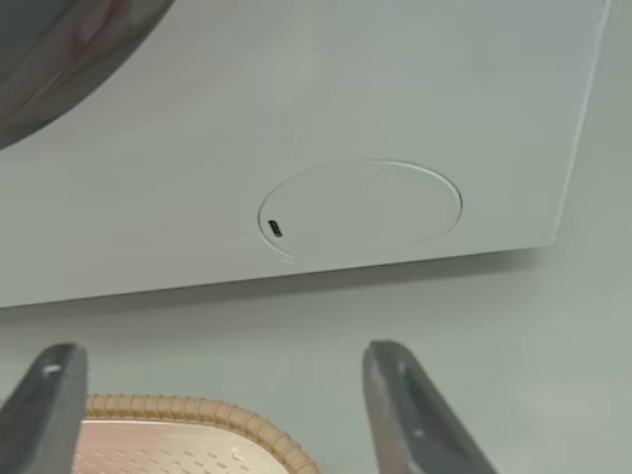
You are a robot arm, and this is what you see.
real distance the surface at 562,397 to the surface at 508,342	5 centimeters.
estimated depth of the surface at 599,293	46 centimeters.
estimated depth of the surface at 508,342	45 centimeters.
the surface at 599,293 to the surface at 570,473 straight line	12 centimeters.
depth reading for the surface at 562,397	43 centimeters.
